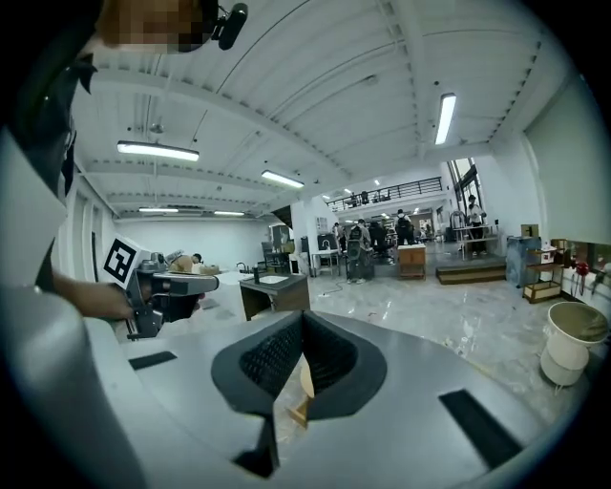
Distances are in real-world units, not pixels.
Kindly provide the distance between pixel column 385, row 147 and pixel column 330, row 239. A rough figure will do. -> 2.90 meters
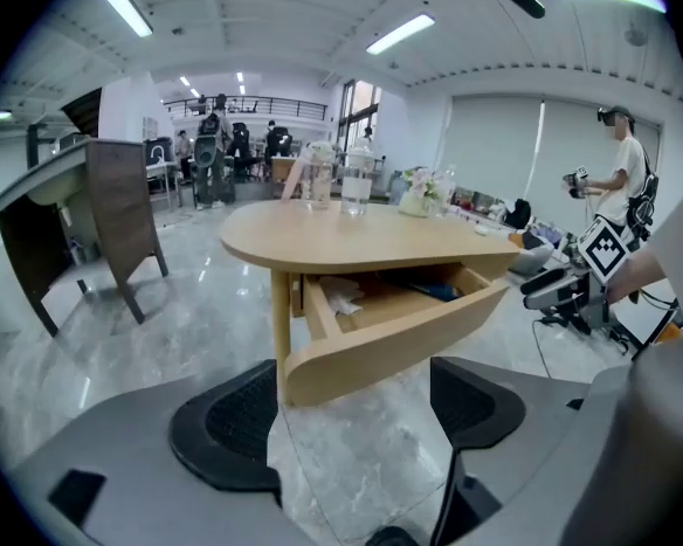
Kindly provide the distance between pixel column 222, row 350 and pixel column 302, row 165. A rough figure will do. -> 0.66 meters
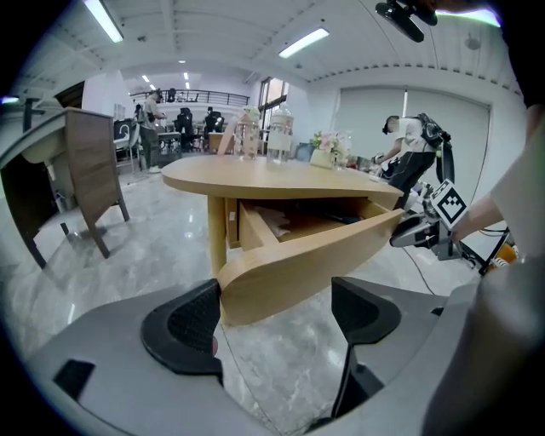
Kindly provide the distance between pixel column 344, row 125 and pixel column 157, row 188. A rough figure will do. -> 4.07 meters
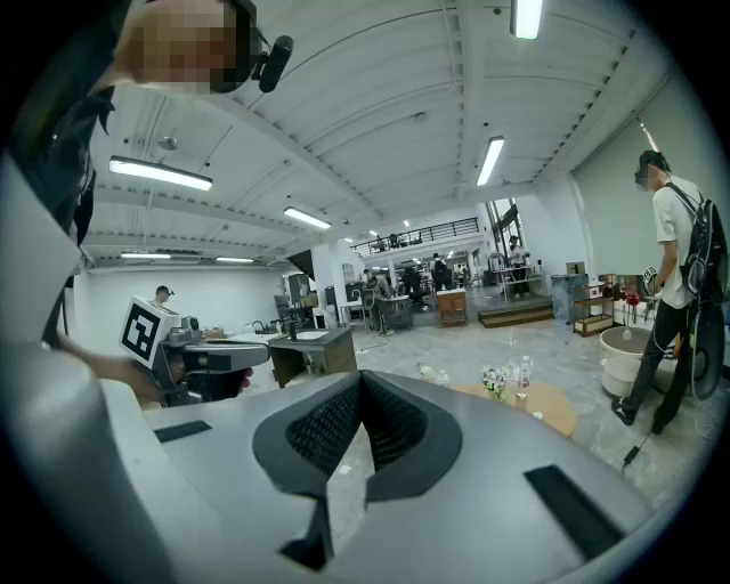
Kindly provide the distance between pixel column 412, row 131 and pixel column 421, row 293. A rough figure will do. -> 3.58 meters
